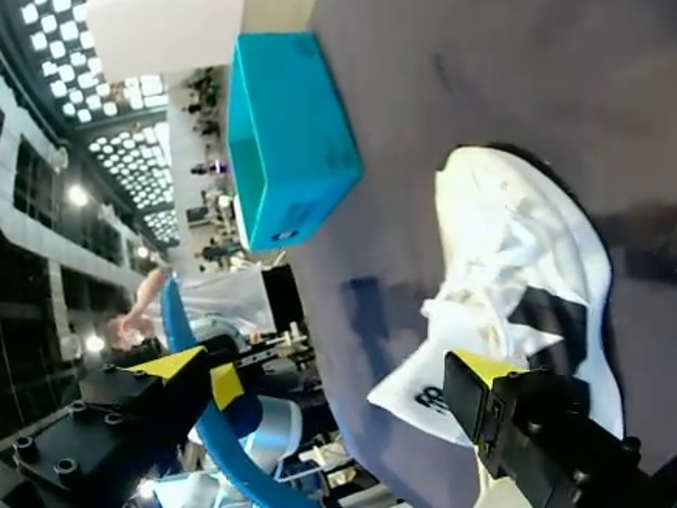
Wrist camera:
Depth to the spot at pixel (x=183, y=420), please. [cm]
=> 8.6 centimetres from the camera.
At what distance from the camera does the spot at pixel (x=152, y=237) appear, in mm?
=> 7740 millimetres, roughly.
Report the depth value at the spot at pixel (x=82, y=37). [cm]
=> Roughly 375.3 centimetres from the viewpoint.
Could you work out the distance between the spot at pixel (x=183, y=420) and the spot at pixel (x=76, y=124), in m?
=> That's roughly 8.594 metres.
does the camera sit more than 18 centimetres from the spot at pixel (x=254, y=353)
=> yes
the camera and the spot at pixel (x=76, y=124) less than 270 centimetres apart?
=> no
